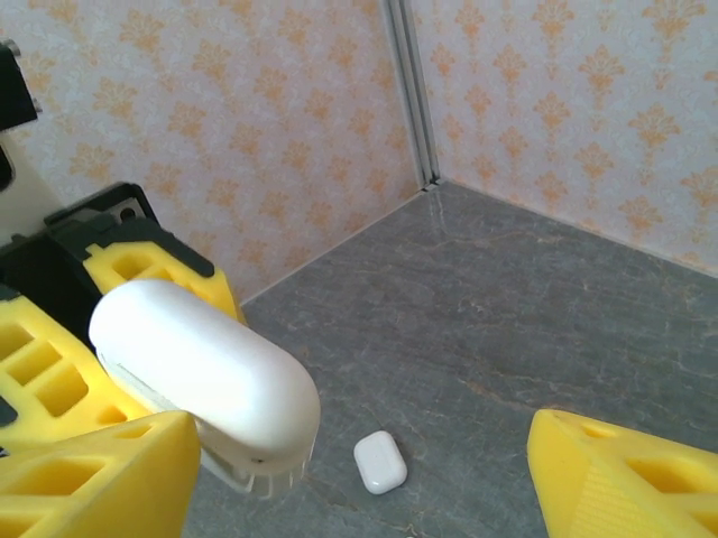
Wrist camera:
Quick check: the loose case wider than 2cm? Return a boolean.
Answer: true
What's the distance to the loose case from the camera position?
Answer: 43.3cm
